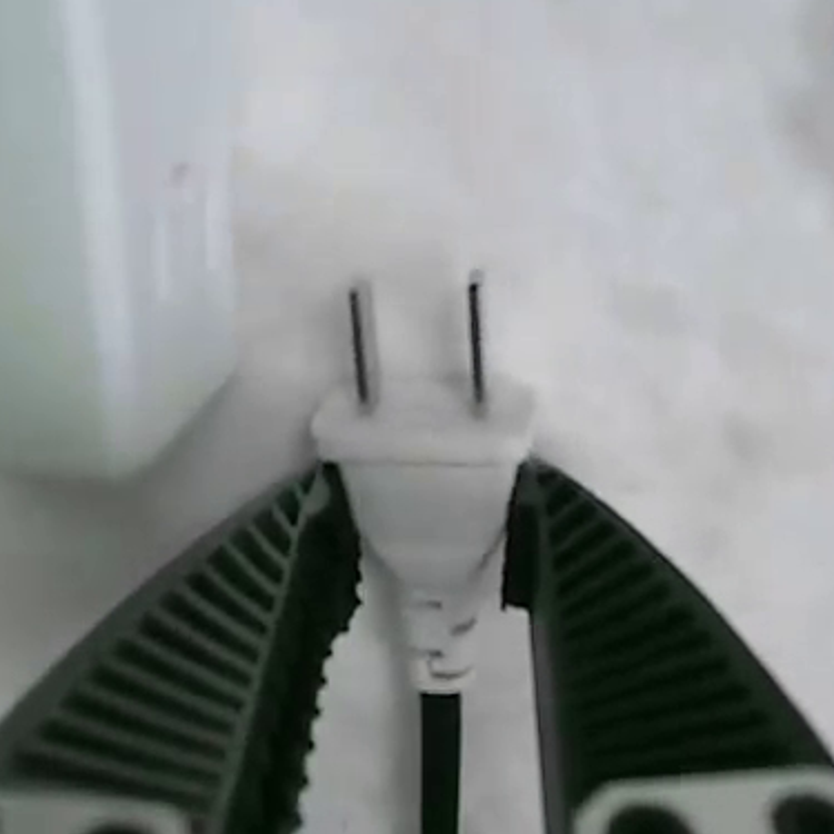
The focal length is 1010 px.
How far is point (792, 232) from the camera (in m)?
0.12
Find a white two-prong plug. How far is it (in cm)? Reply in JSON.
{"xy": [428, 450], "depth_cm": 11.8}
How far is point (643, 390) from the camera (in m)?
0.13
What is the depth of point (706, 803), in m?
0.08
